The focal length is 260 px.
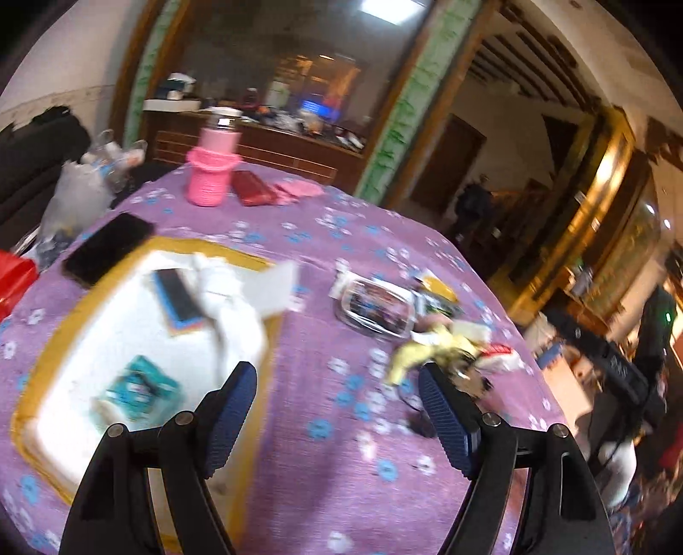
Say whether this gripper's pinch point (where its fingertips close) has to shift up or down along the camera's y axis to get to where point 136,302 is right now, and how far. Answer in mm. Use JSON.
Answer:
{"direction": "up", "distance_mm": 26}

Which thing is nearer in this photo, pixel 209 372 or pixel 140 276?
pixel 209 372

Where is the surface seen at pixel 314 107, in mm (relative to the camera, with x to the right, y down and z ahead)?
(-122, -990, 1128)

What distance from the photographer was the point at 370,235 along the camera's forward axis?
0.595 metres

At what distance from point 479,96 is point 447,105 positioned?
399.9 cm

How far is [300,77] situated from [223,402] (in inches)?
59.49

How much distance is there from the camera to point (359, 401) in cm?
25.1

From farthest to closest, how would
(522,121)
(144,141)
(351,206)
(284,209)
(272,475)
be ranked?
(522,121)
(144,141)
(351,206)
(284,209)
(272,475)

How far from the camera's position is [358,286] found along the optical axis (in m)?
0.352

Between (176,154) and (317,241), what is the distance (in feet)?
3.717

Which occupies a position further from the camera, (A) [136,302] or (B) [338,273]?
(B) [338,273]

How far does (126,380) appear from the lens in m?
0.148

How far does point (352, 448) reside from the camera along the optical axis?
0.676 ft

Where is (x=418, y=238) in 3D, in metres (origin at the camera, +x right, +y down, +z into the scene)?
(0.243, -0.170, 0.752)

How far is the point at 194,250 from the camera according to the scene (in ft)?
0.935

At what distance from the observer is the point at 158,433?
0.063 m

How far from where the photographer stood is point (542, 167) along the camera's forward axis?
3451mm

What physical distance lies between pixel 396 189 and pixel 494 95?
14.260ft

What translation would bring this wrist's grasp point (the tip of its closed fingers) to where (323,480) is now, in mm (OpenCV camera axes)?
(-11, 115, 43)

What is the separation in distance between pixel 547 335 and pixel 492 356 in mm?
2472

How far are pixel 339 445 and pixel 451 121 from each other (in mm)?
5285

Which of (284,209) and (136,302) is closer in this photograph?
(136,302)

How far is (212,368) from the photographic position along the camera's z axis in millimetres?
216

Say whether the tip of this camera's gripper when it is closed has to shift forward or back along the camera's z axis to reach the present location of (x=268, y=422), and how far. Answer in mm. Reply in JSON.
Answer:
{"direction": "forward", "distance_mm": 67}

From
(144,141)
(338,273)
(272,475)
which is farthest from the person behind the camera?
(144,141)

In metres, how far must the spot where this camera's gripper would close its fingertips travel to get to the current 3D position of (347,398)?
0.138

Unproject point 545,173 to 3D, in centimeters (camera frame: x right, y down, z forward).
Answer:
(402.5, -233.6, 345.4)
